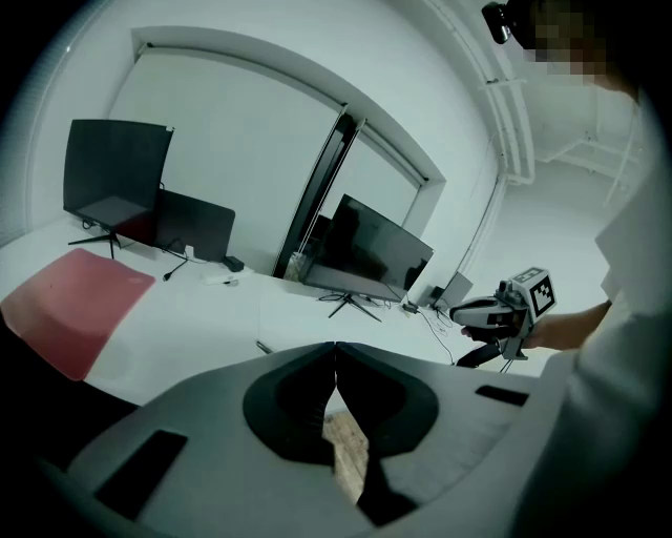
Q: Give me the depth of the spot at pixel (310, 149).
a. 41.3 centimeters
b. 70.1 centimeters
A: b. 70.1 centimeters
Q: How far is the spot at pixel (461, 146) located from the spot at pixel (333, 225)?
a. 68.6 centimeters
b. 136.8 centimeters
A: b. 136.8 centimeters
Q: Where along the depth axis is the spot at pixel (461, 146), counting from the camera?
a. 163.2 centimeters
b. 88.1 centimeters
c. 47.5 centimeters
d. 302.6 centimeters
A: b. 88.1 centimeters
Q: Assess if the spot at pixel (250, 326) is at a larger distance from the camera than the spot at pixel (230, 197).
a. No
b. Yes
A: a. No
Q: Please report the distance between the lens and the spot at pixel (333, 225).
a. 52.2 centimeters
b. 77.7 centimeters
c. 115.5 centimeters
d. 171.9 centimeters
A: a. 52.2 centimeters
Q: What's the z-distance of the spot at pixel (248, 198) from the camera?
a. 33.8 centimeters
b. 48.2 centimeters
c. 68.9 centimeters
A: c. 68.9 centimeters
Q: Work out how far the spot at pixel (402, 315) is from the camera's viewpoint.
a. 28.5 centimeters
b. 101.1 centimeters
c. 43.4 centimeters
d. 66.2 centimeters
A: b. 101.1 centimeters
